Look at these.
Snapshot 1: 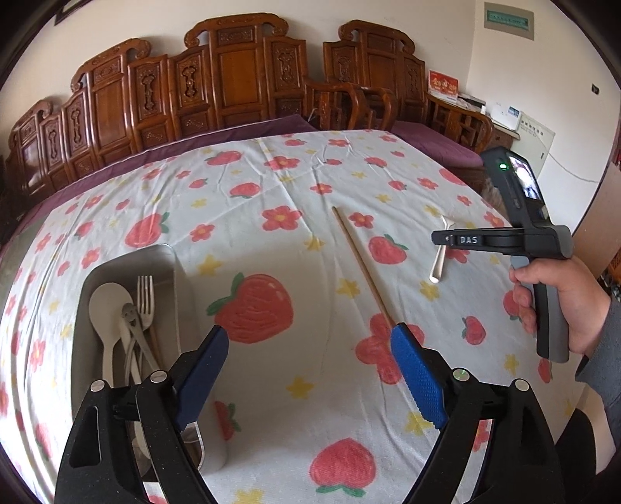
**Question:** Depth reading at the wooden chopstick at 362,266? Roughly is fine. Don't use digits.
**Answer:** Twenty-six centimetres

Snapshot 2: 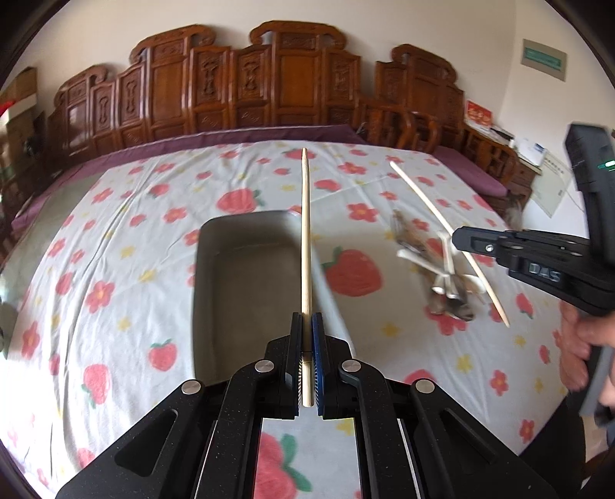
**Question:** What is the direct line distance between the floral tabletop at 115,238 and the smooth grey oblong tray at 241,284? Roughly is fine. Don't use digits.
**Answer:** Twenty-six centimetres

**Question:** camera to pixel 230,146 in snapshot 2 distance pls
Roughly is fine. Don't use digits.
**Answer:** Fifty-seven centimetres

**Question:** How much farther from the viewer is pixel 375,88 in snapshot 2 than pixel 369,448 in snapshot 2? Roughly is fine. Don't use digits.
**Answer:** One hundred one centimetres

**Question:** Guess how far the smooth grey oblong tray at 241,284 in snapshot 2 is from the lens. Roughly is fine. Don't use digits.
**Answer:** Twenty-seven centimetres

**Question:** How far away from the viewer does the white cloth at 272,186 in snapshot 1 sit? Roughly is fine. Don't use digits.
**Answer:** Thirty-seven centimetres

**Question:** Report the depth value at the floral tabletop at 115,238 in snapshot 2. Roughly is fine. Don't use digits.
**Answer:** Thirty centimetres

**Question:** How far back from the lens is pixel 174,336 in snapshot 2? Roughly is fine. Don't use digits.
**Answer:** Twenty-one centimetres

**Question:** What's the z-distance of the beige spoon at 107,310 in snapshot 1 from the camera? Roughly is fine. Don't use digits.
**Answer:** Eighteen centimetres

